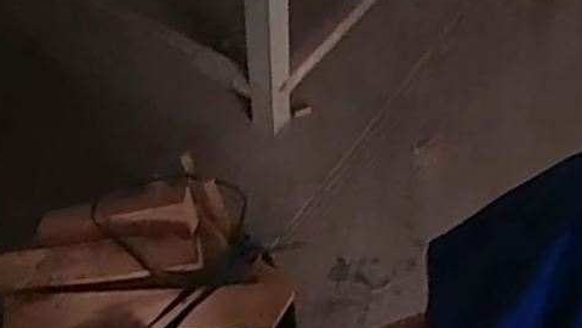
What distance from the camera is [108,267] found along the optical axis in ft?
3.48

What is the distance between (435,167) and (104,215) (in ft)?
3.37

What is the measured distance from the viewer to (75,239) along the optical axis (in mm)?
1074

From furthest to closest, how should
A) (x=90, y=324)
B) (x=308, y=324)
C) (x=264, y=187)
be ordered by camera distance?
(x=264, y=187) → (x=308, y=324) → (x=90, y=324)

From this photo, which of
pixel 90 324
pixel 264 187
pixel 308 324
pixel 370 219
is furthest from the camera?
pixel 264 187

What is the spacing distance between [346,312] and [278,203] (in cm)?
52.6

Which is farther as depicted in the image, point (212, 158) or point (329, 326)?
point (212, 158)

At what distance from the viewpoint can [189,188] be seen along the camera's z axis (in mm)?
1179

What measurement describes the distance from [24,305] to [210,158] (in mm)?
980

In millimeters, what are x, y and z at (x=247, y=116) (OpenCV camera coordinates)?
(-126, -140, 2080)

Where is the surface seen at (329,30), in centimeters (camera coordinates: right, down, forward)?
(11.3, -39.3, 211.3)

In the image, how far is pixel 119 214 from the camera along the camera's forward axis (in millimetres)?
1097

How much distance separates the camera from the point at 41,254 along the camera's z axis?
1.06 m

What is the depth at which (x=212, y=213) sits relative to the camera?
119.5 cm

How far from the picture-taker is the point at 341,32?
2041 millimetres

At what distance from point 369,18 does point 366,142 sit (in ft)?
1.38

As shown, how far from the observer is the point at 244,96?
2022 mm

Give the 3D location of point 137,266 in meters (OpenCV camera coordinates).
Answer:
(-0.230, 0.154, 1.065)

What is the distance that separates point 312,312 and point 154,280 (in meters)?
0.64

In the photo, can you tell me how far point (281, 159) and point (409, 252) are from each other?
506 mm

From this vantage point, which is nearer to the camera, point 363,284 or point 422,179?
point 363,284

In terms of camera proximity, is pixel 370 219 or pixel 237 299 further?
pixel 370 219

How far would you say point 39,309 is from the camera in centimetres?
102.2
